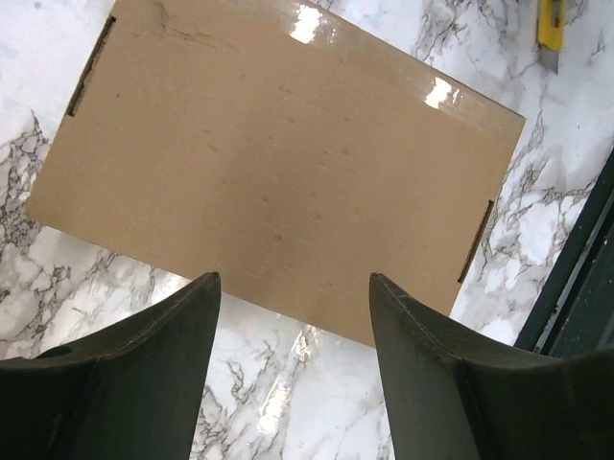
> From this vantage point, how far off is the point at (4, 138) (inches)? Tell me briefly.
Measured from the camera, the point at (4, 138) is 10.0 inches away.
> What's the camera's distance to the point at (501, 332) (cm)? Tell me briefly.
In camera coordinates, the point at (501, 332) has a depth of 33.0 centimeters.
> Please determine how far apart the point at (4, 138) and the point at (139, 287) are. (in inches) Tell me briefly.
As the crow flies, the point at (4, 138) to the point at (139, 287) is 5.4 inches.
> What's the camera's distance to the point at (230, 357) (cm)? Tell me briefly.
The distance between the lens and the point at (230, 357) is 28.7 centimeters.
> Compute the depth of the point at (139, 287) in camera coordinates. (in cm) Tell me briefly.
The point at (139, 287) appears at a camera distance of 27.3 centimeters.
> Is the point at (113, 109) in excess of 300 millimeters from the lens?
no
